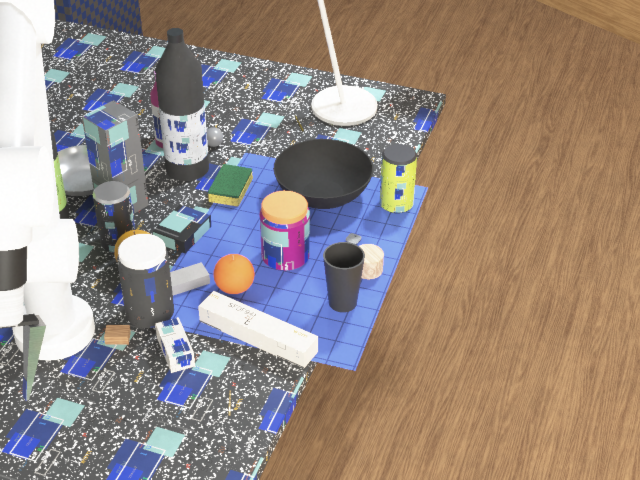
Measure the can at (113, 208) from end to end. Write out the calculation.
Physical span ~ 10.5 cm
Opposite edges: (109, 181), (118, 238)
Apparent span = sqrt((118 - 109)**2 + (238 - 181)**2) = 58 px
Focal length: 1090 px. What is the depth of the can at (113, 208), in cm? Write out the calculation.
Depth = focal length * physical span / apparent span = 1090 * 10.5 / 58 = 197.3 cm
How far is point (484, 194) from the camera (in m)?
3.33
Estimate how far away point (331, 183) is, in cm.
217.2
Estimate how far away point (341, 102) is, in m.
2.37
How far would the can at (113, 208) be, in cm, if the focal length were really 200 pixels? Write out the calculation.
Depth = focal length * physical span / apparent span = 200 * 10.5 / 58 = 36.2 cm
